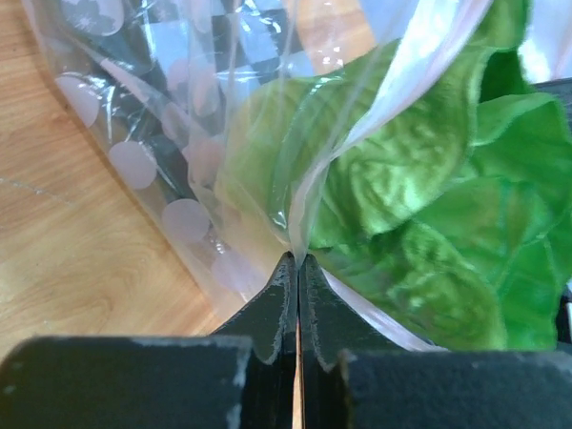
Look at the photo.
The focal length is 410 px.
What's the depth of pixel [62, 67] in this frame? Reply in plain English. From where the picture was taken, pixel [62, 67] is about 8.7 inches away.
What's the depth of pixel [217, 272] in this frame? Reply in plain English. From where the picture was taken, pixel [217, 272] is about 9.7 inches away.
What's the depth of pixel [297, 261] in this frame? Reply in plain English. From where the picture was taken, pixel [297, 261] is about 5.3 inches away.
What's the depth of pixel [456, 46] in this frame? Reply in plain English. From where the picture was taken, pixel [456, 46] is about 4.9 inches away.
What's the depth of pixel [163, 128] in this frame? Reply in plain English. From where the picture was taken, pixel [163, 128] is about 9.2 inches away.
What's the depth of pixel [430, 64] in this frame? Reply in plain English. From where the picture was taken, pixel [430, 64] is about 5.0 inches away.
